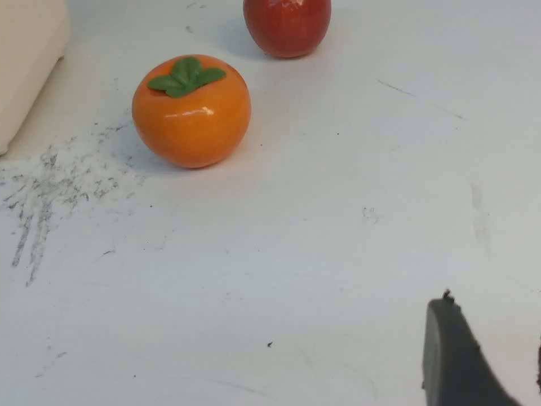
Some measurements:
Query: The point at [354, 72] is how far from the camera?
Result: 0.440m
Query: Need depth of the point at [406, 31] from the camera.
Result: 0.482m
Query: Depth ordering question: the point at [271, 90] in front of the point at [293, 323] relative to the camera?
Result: no
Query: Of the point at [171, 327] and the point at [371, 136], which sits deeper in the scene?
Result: the point at [371, 136]
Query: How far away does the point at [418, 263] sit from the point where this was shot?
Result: 0.277m
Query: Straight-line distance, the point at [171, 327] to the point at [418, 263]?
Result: 0.138m
